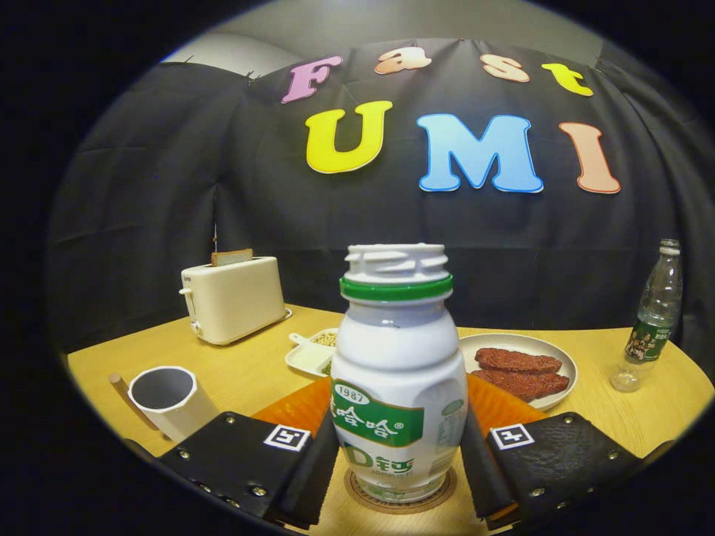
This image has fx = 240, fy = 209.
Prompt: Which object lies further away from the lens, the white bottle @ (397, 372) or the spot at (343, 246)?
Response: The spot at (343, 246)

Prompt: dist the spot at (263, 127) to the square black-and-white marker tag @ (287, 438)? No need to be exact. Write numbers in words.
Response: Forty-five inches

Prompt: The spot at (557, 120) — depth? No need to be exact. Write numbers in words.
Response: Fifteen inches

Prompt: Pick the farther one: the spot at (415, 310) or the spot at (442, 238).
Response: The spot at (442, 238)

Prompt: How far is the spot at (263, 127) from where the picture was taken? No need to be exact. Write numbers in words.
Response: Thirty-two inches

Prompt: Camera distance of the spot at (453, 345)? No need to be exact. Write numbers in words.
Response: Three inches

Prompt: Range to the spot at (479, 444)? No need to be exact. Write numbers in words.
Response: Two inches

